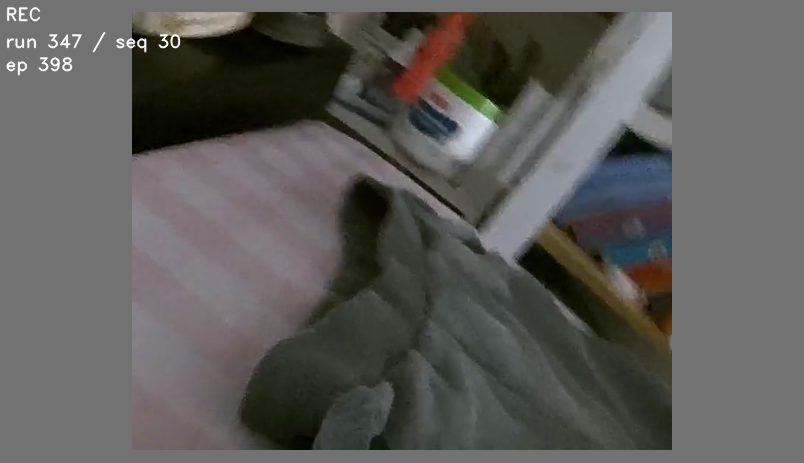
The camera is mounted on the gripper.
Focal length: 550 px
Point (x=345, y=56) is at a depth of 52 cm.
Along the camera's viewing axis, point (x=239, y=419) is 16 cm out.
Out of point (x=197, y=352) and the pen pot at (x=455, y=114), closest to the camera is point (x=197, y=352).
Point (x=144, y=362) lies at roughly 16 cm from the camera.
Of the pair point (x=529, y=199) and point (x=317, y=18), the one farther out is point (x=529, y=199).
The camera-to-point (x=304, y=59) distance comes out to 44 cm.
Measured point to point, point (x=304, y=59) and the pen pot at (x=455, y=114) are 18 cm apart.
